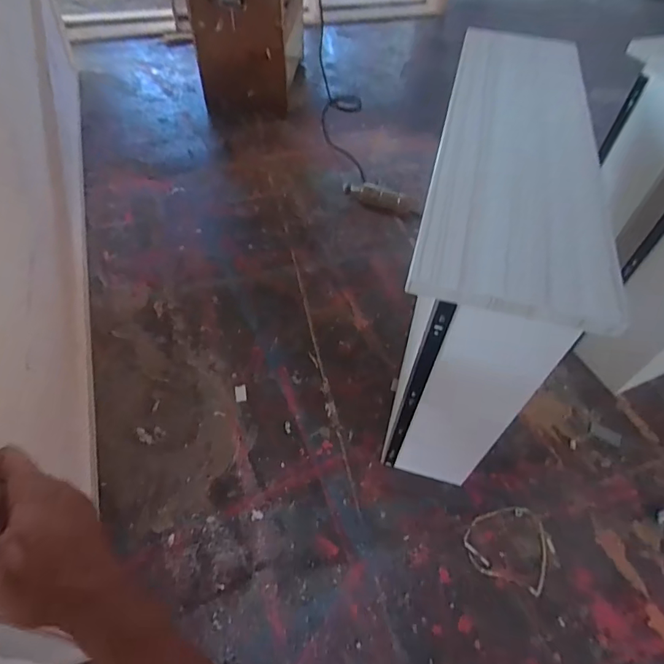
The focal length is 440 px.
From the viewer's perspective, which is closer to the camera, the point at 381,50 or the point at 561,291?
the point at 561,291

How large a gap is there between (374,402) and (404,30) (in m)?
2.200

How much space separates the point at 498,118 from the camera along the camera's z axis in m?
0.601

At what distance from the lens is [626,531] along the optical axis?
2.470ft

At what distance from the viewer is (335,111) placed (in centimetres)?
165.6

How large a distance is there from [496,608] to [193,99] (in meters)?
1.869

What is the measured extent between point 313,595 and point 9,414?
1.604 ft

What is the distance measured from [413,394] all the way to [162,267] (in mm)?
801

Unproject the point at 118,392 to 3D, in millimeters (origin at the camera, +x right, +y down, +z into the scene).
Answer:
(-427, 121, 879)

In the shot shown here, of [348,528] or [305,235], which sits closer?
[348,528]

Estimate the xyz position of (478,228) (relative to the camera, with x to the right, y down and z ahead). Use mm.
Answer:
(148, -105, 445)

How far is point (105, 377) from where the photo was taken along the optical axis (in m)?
0.902

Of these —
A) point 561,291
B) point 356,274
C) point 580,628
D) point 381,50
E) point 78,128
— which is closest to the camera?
point 561,291

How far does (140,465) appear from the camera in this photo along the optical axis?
79.1 cm

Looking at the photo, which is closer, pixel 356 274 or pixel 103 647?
pixel 103 647

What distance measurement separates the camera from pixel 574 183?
1.631 ft

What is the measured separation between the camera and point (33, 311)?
2.237 feet

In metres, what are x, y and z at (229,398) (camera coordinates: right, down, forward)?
(-0.204, 0.133, 0.877)

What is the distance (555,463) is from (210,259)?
0.911 meters

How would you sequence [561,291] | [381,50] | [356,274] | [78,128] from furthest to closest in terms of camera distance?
[381,50], [78,128], [356,274], [561,291]

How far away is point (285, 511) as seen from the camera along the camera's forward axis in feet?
2.439

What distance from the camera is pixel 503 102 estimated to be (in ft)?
2.083

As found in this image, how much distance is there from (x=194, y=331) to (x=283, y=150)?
79.8 cm
